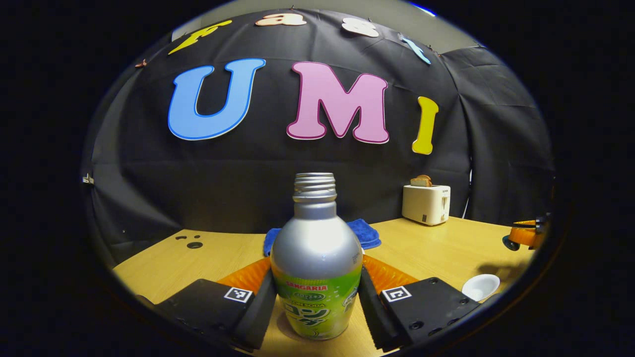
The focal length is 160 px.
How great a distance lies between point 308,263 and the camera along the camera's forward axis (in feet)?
0.229

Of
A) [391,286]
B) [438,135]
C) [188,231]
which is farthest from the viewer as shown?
[438,135]

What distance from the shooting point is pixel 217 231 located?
435 mm

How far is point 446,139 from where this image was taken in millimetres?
565

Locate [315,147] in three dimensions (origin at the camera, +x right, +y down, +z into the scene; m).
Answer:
(-0.003, -0.107, 0.439)

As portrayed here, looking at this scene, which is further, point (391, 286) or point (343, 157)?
point (343, 157)

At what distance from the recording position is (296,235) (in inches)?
3.15

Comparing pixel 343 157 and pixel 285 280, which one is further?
pixel 343 157

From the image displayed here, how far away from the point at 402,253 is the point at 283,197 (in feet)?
1.219

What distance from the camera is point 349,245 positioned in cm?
7.9

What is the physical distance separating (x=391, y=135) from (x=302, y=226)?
530 mm

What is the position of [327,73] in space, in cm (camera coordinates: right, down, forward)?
(3.4, -37.5, 38.0)

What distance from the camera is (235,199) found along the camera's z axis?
42.3cm

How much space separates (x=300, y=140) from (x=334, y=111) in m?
0.141

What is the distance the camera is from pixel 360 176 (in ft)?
1.646

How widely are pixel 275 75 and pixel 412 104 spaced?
517 millimetres

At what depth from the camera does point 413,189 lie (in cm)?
53.1
